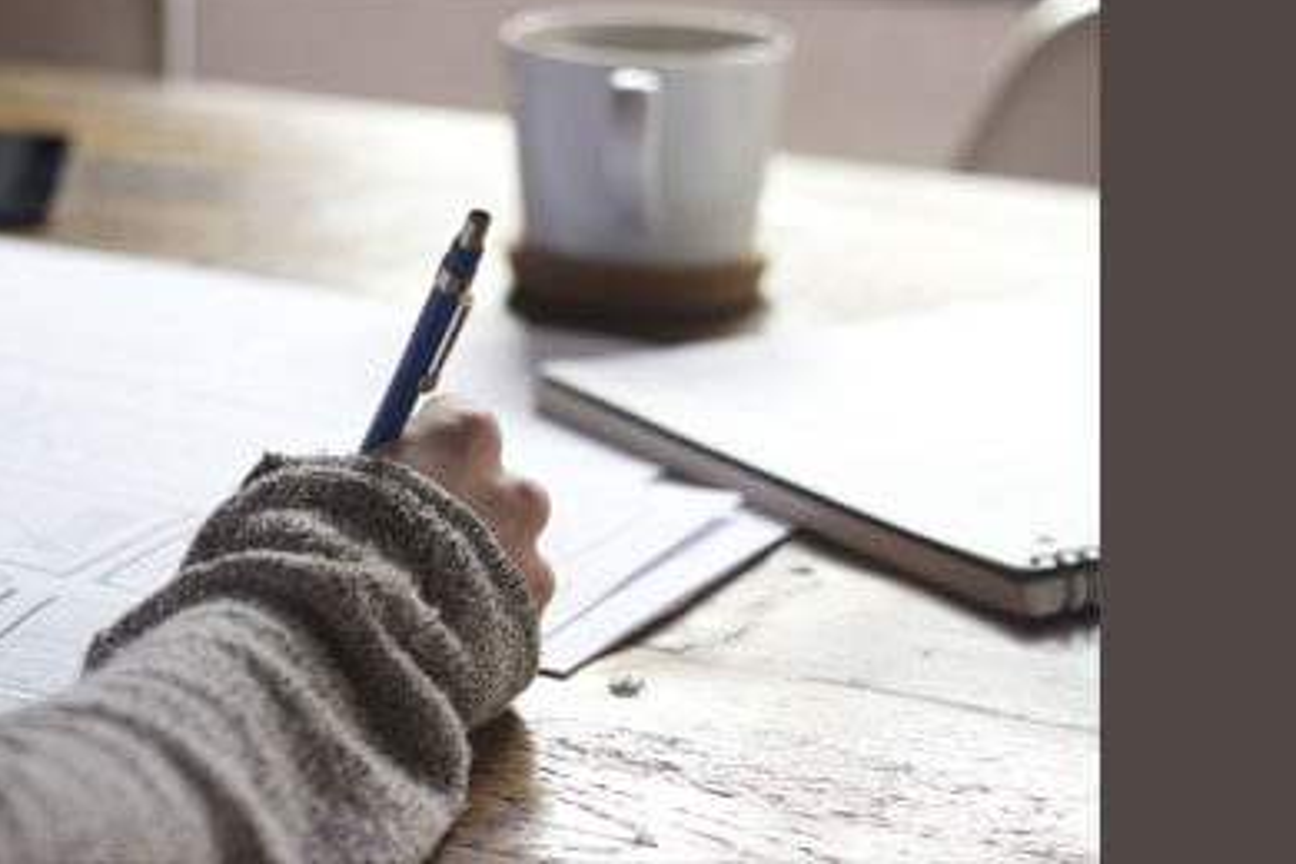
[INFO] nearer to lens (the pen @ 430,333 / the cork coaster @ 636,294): The pen
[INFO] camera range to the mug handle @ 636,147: 107 cm
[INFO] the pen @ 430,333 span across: 1 cm
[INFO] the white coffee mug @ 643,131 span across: 9 cm
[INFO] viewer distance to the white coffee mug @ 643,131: 106 cm
